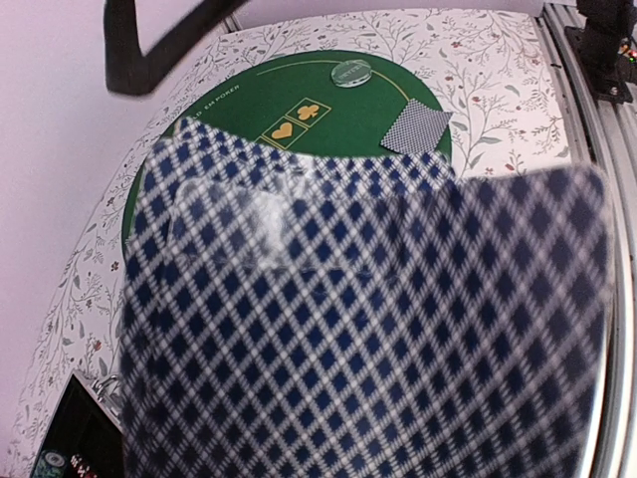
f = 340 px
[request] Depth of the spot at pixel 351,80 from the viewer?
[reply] 45.6 centimetres
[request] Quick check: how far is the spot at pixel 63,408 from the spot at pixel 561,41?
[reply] 90.9 centimetres
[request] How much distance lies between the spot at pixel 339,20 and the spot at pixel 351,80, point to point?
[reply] 23.5 centimetres
